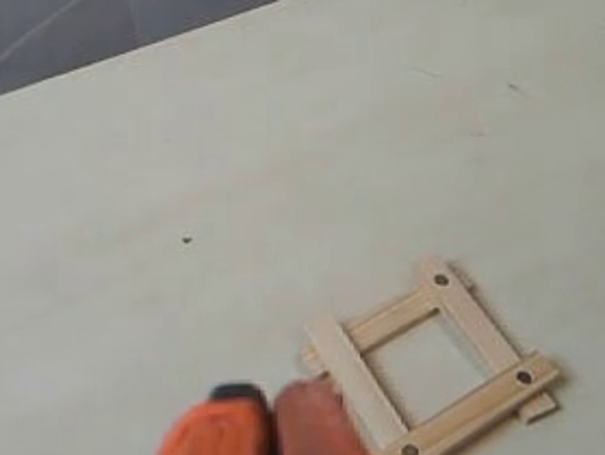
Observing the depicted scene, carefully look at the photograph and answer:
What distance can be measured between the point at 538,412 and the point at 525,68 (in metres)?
0.30

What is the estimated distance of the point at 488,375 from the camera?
0.56 m

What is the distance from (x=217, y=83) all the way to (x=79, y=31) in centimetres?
21.1

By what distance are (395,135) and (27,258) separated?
252mm

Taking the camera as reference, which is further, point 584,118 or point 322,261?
point 584,118

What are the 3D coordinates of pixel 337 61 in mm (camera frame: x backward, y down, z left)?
(-769, -120, -25)

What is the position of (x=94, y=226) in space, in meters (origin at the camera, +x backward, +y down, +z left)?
(-0.649, -0.001, 0.127)

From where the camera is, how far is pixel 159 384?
22.20 inches

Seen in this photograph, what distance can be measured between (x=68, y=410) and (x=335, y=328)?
0.480ft

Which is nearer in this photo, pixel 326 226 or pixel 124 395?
pixel 124 395

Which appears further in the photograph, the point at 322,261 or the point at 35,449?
the point at 322,261

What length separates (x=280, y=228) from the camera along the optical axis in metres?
0.65

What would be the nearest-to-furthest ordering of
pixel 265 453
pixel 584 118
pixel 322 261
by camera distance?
pixel 265 453 → pixel 322 261 → pixel 584 118

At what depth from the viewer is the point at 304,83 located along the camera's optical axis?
75.0cm

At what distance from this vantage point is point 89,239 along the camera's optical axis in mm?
640

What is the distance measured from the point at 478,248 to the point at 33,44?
449 millimetres

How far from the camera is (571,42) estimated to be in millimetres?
786

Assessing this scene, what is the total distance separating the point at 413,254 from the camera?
0.63 meters

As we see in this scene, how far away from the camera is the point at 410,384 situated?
0.56 metres

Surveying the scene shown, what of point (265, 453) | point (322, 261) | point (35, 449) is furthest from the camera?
point (322, 261)

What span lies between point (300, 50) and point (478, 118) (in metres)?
0.14

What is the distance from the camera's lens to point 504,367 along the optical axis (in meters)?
0.56

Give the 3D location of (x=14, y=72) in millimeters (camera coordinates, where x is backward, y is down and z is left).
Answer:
(-900, -133, 247)
